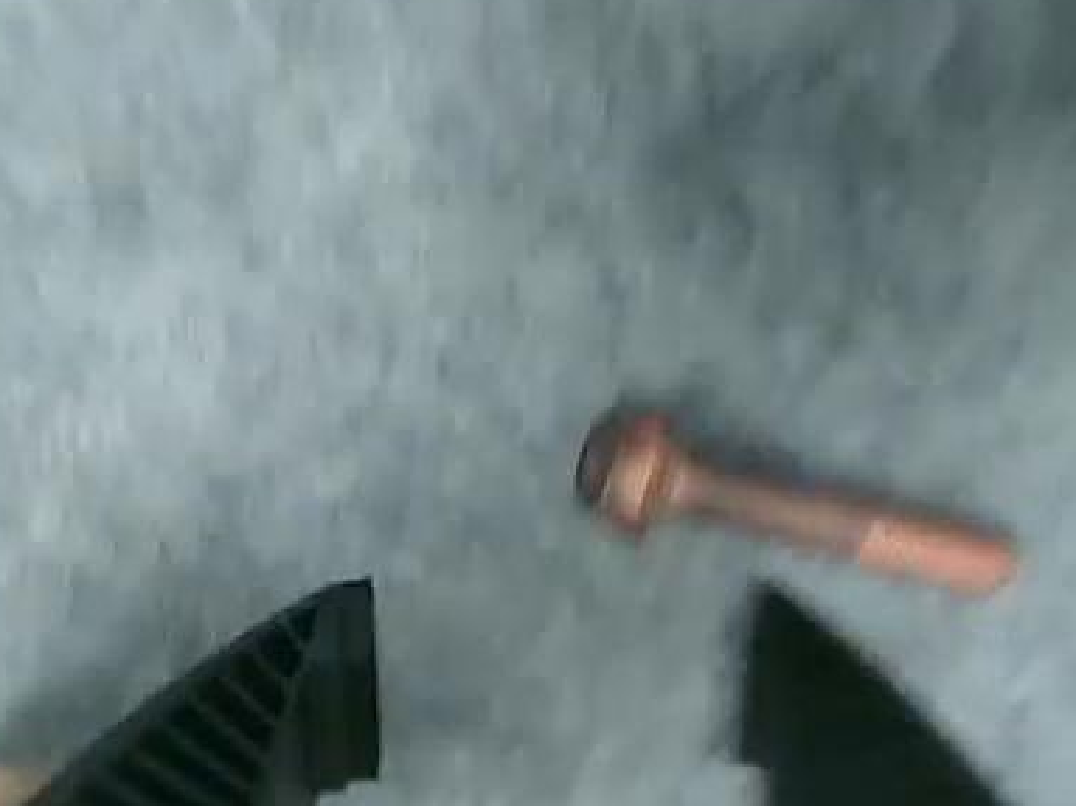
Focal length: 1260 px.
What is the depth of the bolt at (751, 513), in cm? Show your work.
Actual span ≈ 7.2 cm
Edges: (579, 454), (985, 594)
Apparent span = √((985 − 579)² + (594 − 454)²) = 429 px
Distance = focal length × actual span / apparent span = 1260 × 7.2 / 429 = 21.1 cm
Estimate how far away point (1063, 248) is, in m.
0.190
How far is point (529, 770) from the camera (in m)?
0.226
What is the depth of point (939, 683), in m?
0.221
